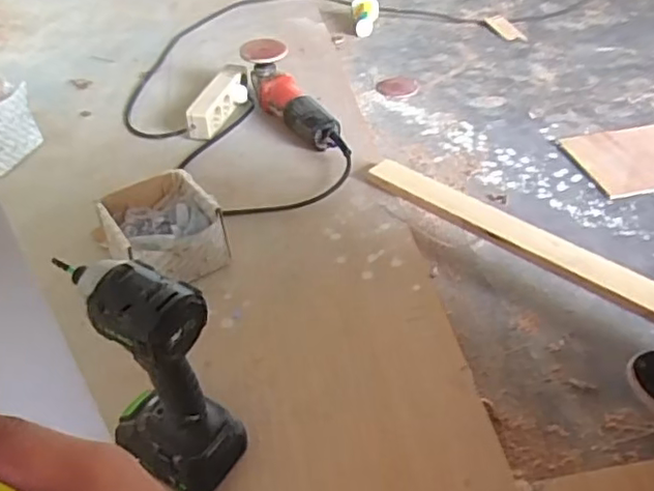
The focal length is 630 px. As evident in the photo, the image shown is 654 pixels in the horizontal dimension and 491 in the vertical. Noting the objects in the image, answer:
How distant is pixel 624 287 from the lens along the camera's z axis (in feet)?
2.510

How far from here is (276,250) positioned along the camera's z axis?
34.38 inches

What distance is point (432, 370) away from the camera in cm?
70.9

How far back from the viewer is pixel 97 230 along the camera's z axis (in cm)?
89.5

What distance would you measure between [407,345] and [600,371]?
25.0 cm

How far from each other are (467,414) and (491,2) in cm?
140.1

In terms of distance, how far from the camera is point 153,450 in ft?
1.934

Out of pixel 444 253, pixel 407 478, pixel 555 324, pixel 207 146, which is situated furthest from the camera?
pixel 207 146

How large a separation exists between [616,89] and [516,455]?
37.15 inches

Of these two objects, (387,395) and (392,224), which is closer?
(387,395)

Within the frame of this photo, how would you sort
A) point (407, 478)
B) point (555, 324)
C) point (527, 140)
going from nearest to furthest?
point (407, 478)
point (555, 324)
point (527, 140)

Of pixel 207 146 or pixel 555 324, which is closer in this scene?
pixel 555 324

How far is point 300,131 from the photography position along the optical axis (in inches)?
42.01

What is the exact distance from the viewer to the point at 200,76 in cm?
134.1

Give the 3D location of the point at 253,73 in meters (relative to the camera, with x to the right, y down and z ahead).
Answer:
(-0.140, -0.325, 1.194)

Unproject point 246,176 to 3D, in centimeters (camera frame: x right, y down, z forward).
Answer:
(-12.9, -11.1, 101.6)

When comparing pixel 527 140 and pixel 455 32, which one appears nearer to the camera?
pixel 527 140

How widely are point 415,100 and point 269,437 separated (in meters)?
0.884

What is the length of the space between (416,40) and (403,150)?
523 mm

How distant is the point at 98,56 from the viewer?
4.795 ft

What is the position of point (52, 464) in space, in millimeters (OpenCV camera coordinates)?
(-90, 71, 206)

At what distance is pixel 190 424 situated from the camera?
1.863 feet

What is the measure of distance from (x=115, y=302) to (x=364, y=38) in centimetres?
126.6
